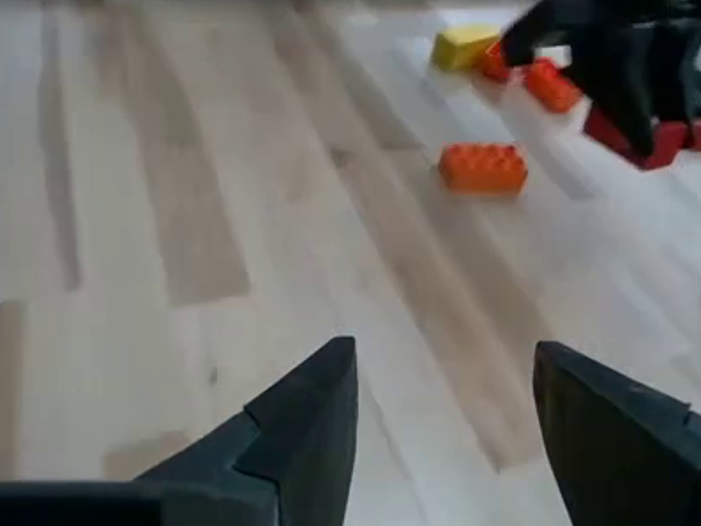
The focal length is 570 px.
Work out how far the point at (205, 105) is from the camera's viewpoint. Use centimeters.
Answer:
46.9 cm
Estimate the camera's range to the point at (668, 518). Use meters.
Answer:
0.060 m
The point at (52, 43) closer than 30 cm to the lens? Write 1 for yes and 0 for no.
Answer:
0
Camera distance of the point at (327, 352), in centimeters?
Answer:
10.2 cm
